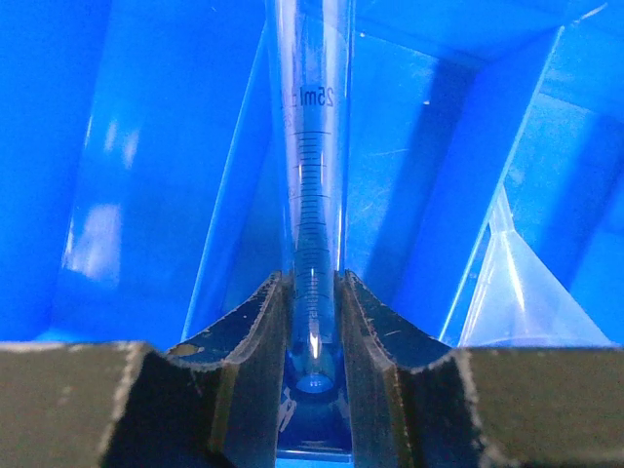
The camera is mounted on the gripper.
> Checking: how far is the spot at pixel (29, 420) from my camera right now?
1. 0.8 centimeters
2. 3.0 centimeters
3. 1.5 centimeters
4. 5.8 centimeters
2
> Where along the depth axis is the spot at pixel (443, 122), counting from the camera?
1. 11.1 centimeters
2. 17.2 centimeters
2
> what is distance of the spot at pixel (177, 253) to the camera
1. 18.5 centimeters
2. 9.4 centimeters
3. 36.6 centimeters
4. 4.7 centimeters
1
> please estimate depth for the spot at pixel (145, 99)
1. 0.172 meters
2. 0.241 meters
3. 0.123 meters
1
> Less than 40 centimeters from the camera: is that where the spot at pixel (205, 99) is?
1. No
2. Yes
2
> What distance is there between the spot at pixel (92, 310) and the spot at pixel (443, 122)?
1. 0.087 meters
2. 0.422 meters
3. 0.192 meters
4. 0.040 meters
3
